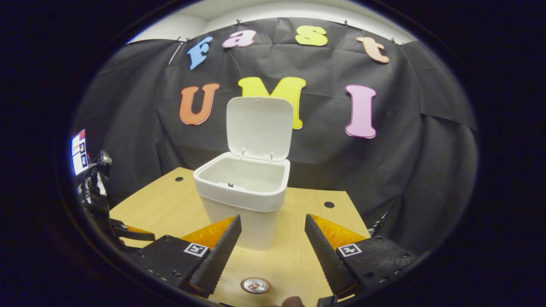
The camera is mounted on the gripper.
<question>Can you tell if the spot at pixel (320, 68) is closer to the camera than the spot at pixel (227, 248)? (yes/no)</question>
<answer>no</answer>
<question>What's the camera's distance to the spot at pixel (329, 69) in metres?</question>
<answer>approximately 0.506 metres</answer>
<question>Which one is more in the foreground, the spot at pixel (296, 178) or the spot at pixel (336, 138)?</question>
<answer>the spot at pixel (336, 138)</answer>
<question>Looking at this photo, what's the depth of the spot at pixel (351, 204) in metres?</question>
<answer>approximately 0.571 metres</answer>
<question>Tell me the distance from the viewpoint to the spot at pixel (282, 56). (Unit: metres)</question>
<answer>approximately 0.532 metres</answer>
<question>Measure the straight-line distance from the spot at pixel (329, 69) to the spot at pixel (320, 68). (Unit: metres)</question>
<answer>approximately 0.045 metres</answer>
